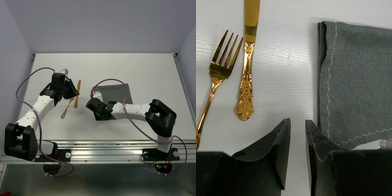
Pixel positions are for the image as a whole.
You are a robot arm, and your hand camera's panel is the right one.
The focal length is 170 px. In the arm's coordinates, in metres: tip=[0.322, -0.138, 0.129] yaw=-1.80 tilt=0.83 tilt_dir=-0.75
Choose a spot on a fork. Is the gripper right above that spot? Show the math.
Fork: pixel (219, 72)
Where the gripper would land: (262, 101)
Offset right in the image ≈ -0.057 m
Offset up in the image ≈ 0.044 m
Image right, in the arm's axes = (cos(yaw), sin(yaw)) = (cos(-1.80), sin(-1.80)) = (-0.227, -0.974)
Image up, in the arm's axes = (-sin(yaw), cos(yaw)) = (0.974, -0.227)
Move = offset right × image right + offset up × image up = -0.057 × (-0.227, -0.974) + 0.044 × (0.974, -0.227) = (0.056, 0.046) m
Goal = tip + move = (0.322, -0.138) + (0.056, 0.046) = (0.378, -0.092) m
Distance to move = √(0.056² + 0.046²) = 0.072 m
Lined up (within 0.02 m)? 0.072 ≥ 0.02, so no
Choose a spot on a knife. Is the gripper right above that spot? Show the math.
Knife: pixel (246, 84)
Where the gripper would land: (262, 101)
Offset right in the image ≈ -0.023 m
Offset up in the image ≈ 0.027 m
Image right, in the arm's axes = (cos(yaw), sin(yaw)) = (cos(-1.80), sin(-1.80)) = (-0.227, -0.974)
Image up, in the arm's axes = (-sin(yaw), cos(yaw)) = (0.974, -0.227)
Move = offset right × image right + offset up × image up = -0.023 × (-0.227, -0.974) + 0.027 × (0.974, -0.227) = (0.032, 0.016) m
Goal = tip + move = (0.322, -0.138) + (0.032, 0.016) = (0.354, -0.122) m
Distance to move = √(0.032² + 0.016²) = 0.036 m
Lined up (within 0.02 m)? 0.036 ≥ 0.02, so no
